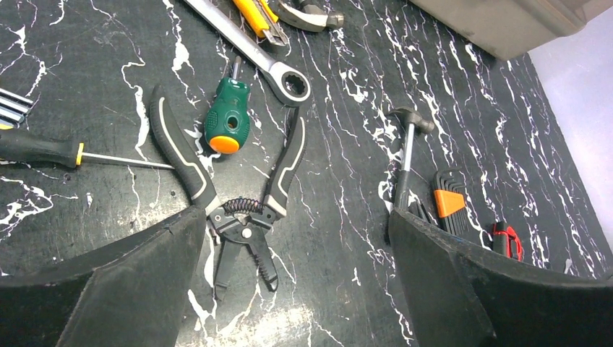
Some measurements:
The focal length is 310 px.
Operator: how far from the screwdriver at pixel x=24, y=147 are the gripper tips right now
Roughly is fine. Tell me briefly.
Robot: 0.16 meters from the fingertips.
Operator: What side-to-side motion aligns the claw with the wrench at pixel x=288, y=82? Roughly is fine. Tell me briefly.
Robot: It's 0.01 meters to the left.
Operator: how far to the pliers at pixel x=239, y=234 from the fingertips
Roughly is fine. Tell me briefly.
Robot: 0.10 meters, roughly.
Operator: How much left-right adjustment before the fingers are lined up with the handle at pixel x=177, y=151? Roughly is fine. Tell me briefly.
Robot: Around 0.09 meters to the left.
Operator: What's the remaining forward stroke to the handle at pixel x=177, y=151? Roughly is fine. Tell me briefly.
Robot: About 0.07 meters, forward only.
